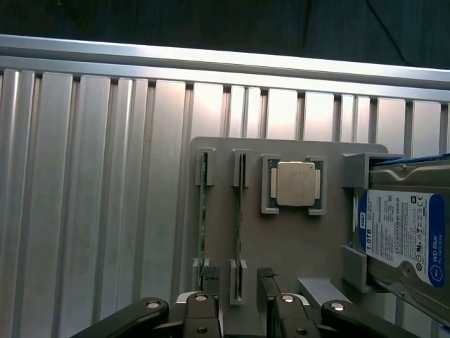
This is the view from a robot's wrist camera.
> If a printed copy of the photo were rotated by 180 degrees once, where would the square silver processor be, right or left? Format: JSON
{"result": "left"}
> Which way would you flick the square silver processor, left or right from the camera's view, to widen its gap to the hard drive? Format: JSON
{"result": "left"}
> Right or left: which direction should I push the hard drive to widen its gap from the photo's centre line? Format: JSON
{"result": "right"}
